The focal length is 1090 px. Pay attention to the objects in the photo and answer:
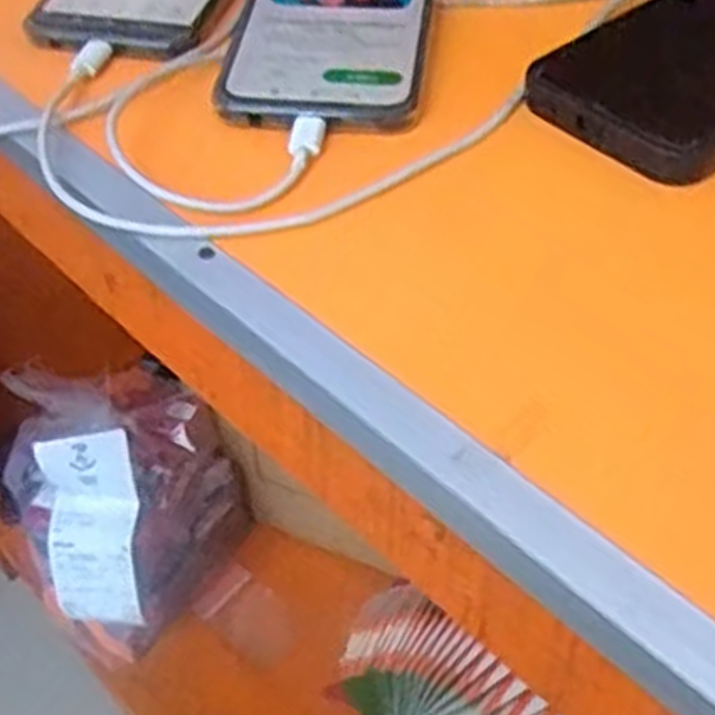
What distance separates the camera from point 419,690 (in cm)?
78.9

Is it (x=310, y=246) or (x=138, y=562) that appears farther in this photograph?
(x=138, y=562)

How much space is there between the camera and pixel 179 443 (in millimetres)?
1001

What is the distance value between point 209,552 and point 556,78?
767 millimetres

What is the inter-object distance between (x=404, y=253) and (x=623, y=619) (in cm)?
14.5

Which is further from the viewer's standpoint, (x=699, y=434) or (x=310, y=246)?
(x=310, y=246)

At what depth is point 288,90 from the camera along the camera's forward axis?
1.372 feet

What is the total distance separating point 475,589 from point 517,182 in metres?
0.143

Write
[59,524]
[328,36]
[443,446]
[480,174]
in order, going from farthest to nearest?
[59,524] > [328,36] > [480,174] > [443,446]

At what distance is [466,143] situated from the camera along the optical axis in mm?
401

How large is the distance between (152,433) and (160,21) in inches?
23.33

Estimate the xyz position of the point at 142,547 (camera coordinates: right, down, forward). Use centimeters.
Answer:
(-19.0, 16.8, 94.8)

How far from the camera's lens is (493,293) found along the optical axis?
0.348 meters

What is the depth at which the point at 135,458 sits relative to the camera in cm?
97.4

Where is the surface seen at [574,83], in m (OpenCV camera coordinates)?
(0.079, -0.100, 0.402)

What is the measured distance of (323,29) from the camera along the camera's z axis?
0.446 m

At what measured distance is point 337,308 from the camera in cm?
34.5

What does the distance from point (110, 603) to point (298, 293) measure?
0.674 m

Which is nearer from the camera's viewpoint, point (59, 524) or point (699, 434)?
point (699, 434)

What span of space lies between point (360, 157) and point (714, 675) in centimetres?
22.0

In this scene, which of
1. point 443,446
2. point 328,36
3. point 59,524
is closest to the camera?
point 443,446

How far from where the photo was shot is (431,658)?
0.777 m

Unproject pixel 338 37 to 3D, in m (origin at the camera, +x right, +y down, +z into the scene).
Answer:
(-0.008, -0.129, 0.440)
